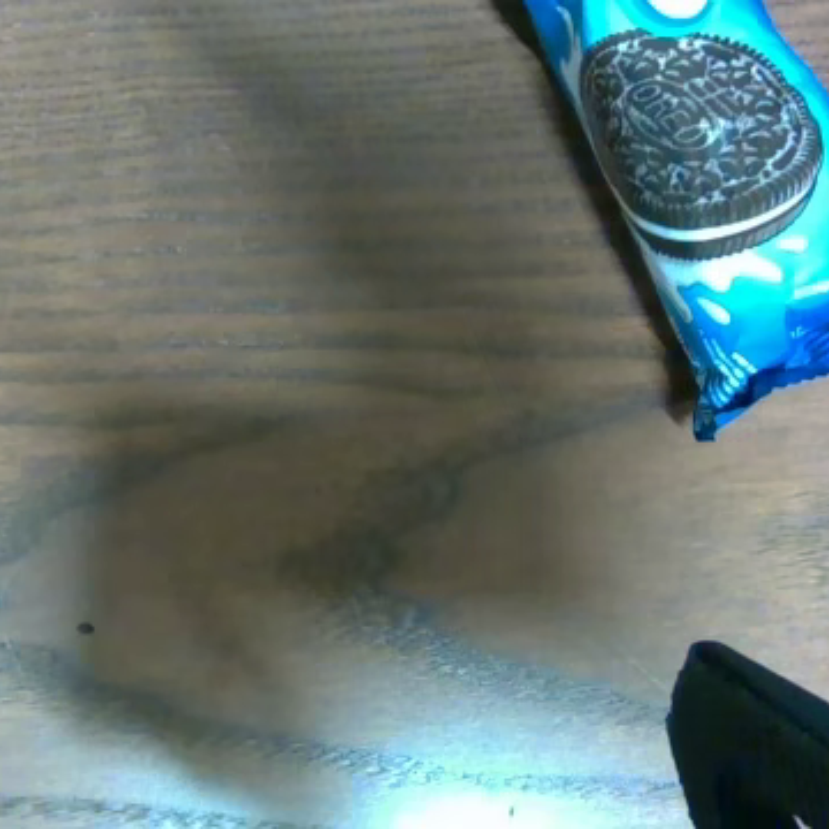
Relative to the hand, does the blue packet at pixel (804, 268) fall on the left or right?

I'd say right.

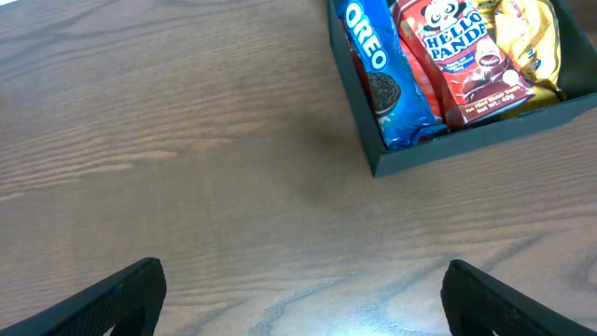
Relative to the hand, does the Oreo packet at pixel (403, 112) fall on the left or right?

I'd say right.

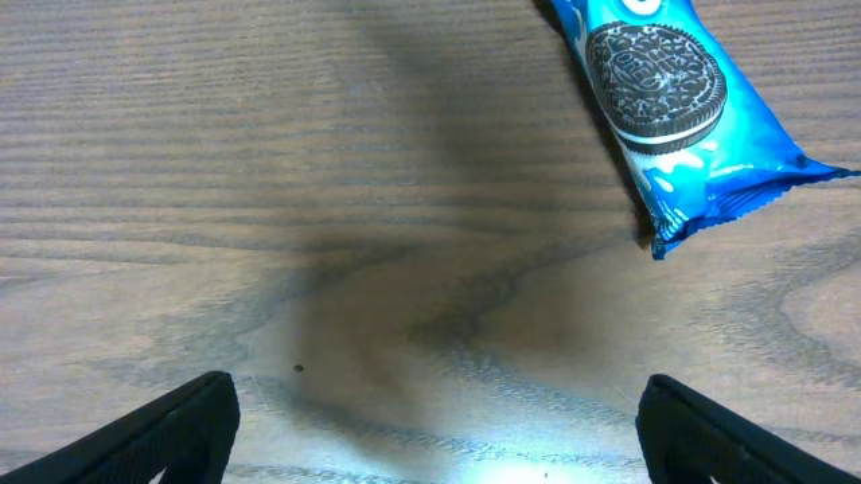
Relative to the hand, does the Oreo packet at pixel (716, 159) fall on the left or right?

I'd say right.

